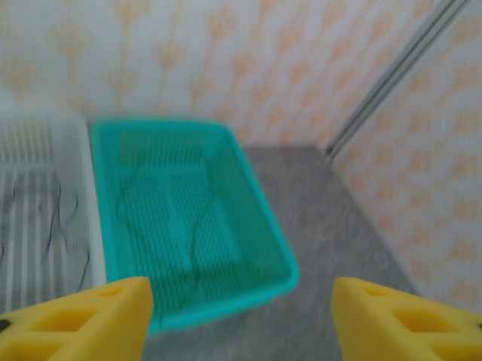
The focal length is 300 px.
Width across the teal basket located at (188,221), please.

approx. 26.3 cm

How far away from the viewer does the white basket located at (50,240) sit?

approx. 44.3 cm

